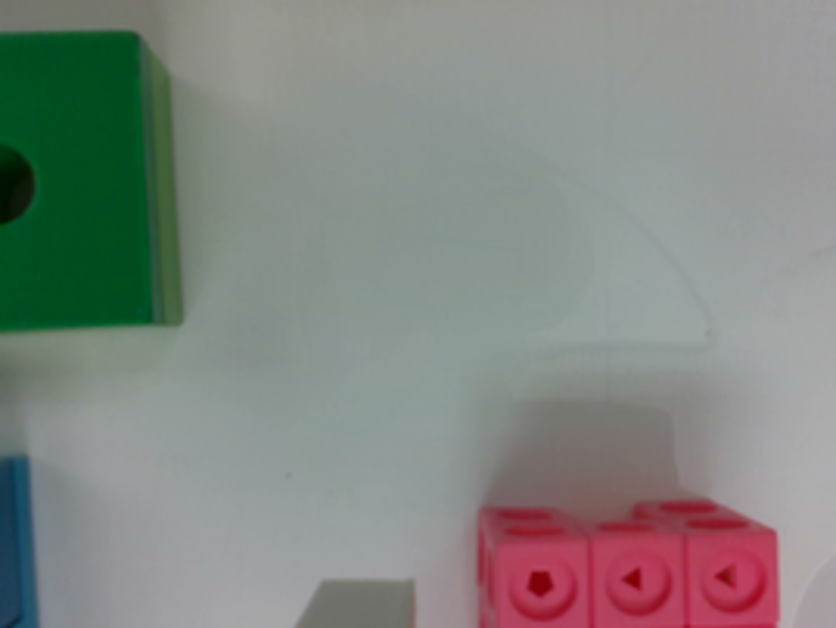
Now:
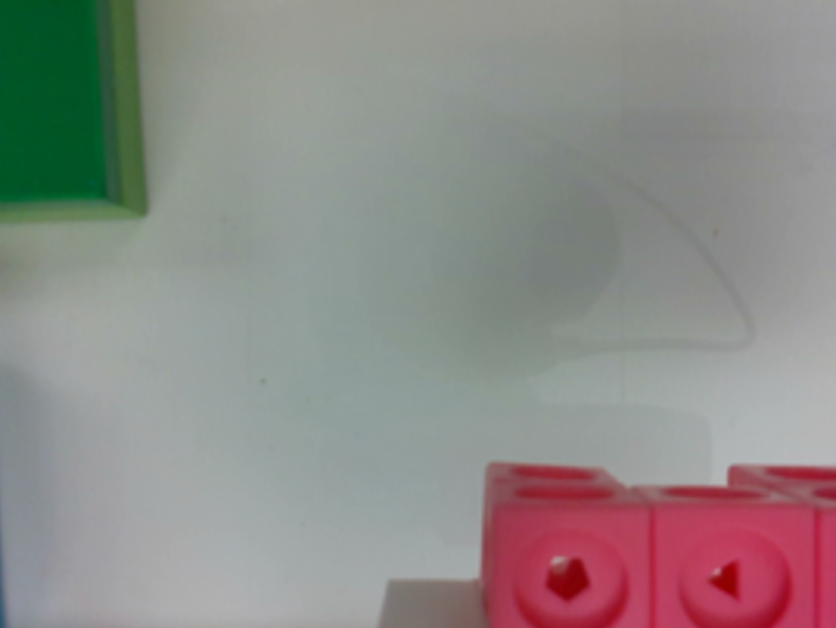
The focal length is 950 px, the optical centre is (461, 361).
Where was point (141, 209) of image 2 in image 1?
[178, 320]
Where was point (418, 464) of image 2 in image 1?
[432, 556]
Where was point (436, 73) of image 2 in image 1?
[453, 192]
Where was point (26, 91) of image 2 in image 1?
[78, 226]
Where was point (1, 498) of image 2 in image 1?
[41, 589]
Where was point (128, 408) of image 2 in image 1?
[162, 504]
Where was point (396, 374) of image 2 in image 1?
[413, 471]
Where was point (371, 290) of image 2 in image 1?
[390, 393]
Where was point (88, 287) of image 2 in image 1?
[126, 391]
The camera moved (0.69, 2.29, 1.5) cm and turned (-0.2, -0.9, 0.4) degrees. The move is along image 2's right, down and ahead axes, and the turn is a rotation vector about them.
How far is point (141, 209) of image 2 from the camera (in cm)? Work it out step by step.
Same point in image 1: (178, 320)
Lens distortion: small
Corrected for the turn = (178, 320) rotated by (0.2, 0.9, -0.4) degrees = (194, 319)
Shift in y = 319 - 209 = 110 px
Pixels from centre = 319 - 361 = -42 px
Depth = (focal length * move down - pixels from centre * move ahead) / shift = (950 * 2.29 - (-42) * 1.5) / 110 = (2175.5 - (-63)) / 110 = 2238.5 / 110 = 20.4 cm
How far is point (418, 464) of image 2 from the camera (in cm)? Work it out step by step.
Same point in image 1: (432, 556)
Lens distortion: small
Corrected for the turn = (432, 556) rotated by (0.2, 0.9, -0.4) degrees = (448, 553)
Shift in y = 553 - 464 = 89 px
Pixels from centre = 553 - 361 = 192 px
Depth = (focal length * move down - pixels from centre * move ahead) / shift = (950 * 2.29 - 192 * 1.5) / 89 = (2175.5 - 288) / 89 = 1887.5 / 89 = 21.2 cm
